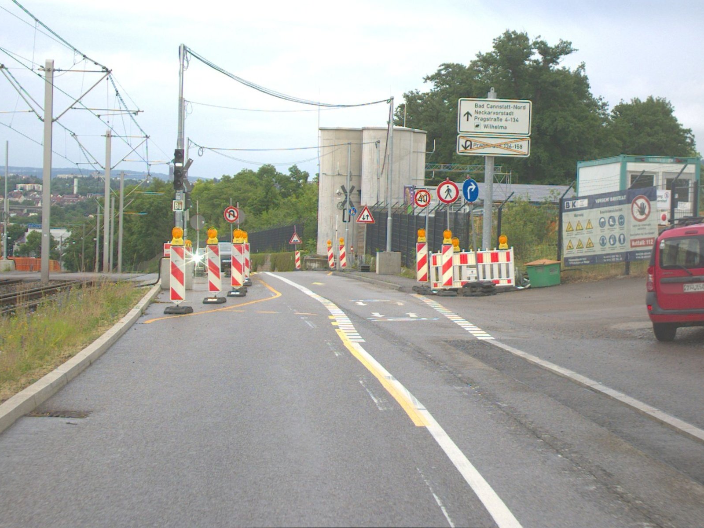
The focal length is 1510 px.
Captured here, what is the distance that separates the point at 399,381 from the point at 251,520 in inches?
321

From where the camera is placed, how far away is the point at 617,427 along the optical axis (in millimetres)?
12417

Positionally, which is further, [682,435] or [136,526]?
[682,435]

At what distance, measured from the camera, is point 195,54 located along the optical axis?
41.7 meters

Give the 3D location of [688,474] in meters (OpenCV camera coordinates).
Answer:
(2.24, 1.39, 10.06)

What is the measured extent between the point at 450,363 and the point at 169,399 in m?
5.23

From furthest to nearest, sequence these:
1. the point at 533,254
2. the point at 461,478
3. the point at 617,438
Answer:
the point at 533,254, the point at 617,438, the point at 461,478

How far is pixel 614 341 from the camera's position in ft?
74.6

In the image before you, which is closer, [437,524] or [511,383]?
[437,524]

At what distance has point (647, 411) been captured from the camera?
1332cm

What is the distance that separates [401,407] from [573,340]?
31.0 feet

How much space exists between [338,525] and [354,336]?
602 inches

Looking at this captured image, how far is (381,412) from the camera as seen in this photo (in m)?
13.6

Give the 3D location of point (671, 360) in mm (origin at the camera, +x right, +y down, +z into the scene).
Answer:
(4047, 1212, 19081)

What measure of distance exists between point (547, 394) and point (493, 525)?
703 centimetres

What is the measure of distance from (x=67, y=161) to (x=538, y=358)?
114ft

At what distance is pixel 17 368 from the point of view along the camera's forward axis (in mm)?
15418

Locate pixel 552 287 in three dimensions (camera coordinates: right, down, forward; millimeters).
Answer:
(5088, 609, 38201)

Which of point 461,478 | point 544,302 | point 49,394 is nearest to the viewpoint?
point 461,478

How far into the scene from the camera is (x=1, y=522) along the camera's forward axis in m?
8.10

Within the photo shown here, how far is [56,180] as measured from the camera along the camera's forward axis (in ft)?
167

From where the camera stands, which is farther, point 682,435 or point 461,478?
point 682,435

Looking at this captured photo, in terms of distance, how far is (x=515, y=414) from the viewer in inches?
533
